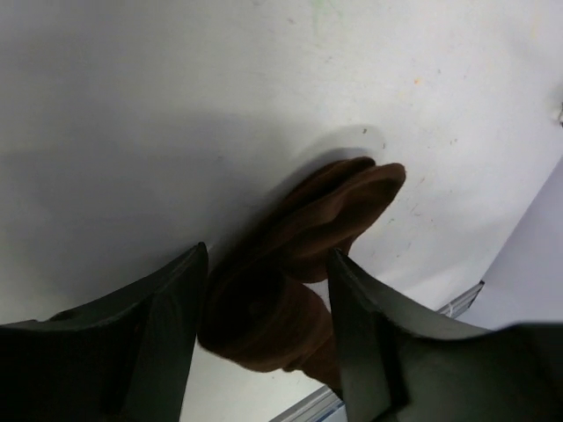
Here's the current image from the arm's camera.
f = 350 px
(1) Robot, is the dark brown fabric sock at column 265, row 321 under 7cm from your finger tips? Return a boolean.
Solution: True
